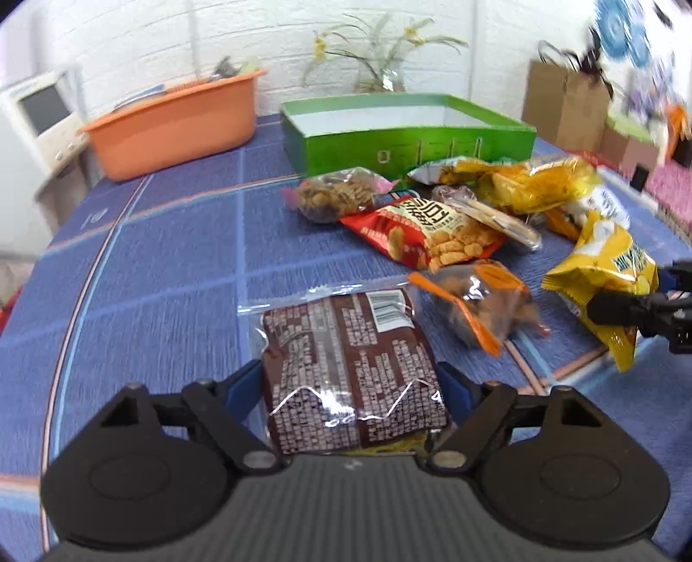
the spot at (207, 257) camera range (cm) = 24.9
the orange tub z distance from camera (cm) = 36.9
orange nut packet pixel = (479, 298)
blue tablecloth position in the image = (164, 259)
red peanut packet (x, y) = (423, 229)
